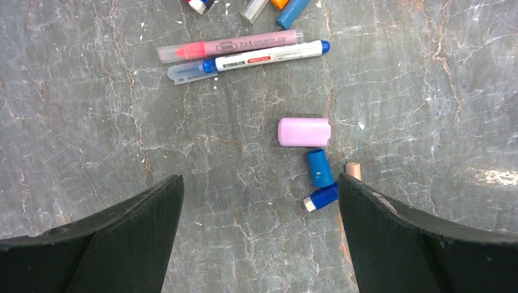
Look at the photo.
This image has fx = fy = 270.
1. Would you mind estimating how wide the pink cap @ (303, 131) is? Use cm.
2.3 centimeters
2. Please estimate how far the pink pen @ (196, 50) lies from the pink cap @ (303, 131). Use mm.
109 millimeters
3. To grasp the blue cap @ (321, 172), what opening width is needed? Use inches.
0.7 inches
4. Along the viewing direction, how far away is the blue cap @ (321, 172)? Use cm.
22.3 centimeters
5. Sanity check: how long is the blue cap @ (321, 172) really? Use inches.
1.3 inches
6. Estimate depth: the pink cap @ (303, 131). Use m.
0.213 meters
